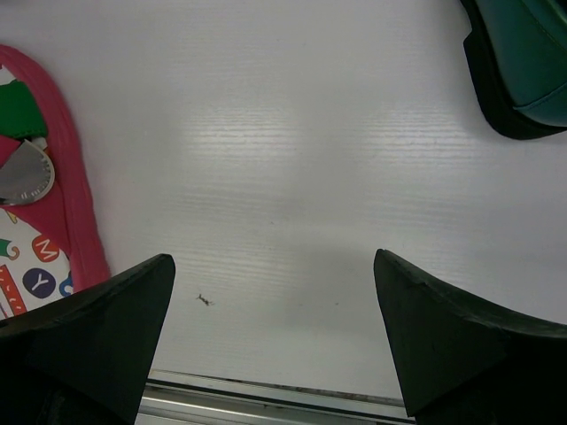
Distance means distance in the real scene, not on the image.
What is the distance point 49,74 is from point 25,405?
0.317 m

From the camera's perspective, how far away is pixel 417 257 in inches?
10.87

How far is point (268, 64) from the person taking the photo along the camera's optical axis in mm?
277

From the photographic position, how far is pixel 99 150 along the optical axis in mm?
305

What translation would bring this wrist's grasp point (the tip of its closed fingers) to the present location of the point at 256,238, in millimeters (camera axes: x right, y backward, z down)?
(-19, -144, 1)

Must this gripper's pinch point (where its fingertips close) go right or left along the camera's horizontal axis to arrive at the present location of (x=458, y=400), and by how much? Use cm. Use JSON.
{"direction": "right", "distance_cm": 4.4}

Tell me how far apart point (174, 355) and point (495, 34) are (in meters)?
0.346

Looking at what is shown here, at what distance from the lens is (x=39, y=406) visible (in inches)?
2.74

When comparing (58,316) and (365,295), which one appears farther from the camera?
(365,295)

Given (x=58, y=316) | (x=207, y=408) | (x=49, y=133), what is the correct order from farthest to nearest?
(x=207, y=408), (x=49, y=133), (x=58, y=316)

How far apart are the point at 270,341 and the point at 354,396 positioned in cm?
8.5

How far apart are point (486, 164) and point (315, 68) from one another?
0.490 ft

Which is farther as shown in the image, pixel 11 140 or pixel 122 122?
pixel 122 122

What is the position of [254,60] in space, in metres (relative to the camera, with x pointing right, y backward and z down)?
(-0.024, -0.279, -0.123)

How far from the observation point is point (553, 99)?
7.56 inches

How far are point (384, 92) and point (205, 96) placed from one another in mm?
144

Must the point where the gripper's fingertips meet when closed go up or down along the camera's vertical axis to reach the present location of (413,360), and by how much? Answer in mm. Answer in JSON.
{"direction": "down", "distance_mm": 25}

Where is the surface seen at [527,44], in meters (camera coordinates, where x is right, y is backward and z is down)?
(0.133, -0.190, -0.094)

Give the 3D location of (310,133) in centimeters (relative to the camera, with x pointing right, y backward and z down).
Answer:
(2.0, -27.8, -6.5)

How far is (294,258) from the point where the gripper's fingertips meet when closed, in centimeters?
14.3

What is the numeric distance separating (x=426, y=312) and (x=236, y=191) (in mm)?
217

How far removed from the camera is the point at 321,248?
286 mm

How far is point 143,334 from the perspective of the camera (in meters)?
0.116

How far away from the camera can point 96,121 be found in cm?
30.3

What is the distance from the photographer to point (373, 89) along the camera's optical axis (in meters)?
0.268

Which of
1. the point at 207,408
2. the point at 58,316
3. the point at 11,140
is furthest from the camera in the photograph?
the point at 207,408
